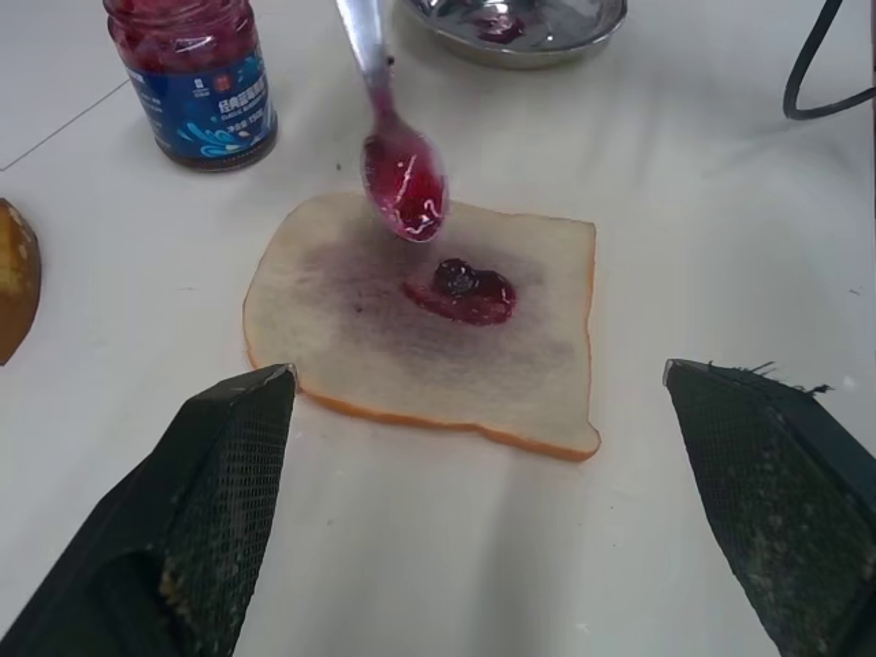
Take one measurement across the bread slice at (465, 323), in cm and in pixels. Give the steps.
Physical size: about 13.2 cm
Edge pixels: (248, 292), (589, 342)
Size in pixels = sqrt((589 - 248)^2 + (342 - 292)^2) = 345 px
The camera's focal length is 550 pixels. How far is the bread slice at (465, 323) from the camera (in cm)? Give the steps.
Distance from the camera = focal length * physical size / size in pixels = 550 * 13.2 / 345 = 21.0 cm
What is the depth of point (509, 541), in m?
0.17
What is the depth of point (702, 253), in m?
0.24
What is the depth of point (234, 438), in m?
0.07
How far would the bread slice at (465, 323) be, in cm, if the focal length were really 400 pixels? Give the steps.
Distance from the camera = focal length * physical size / size in pixels = 400 * 13.2 / 345 = 15.3 cm
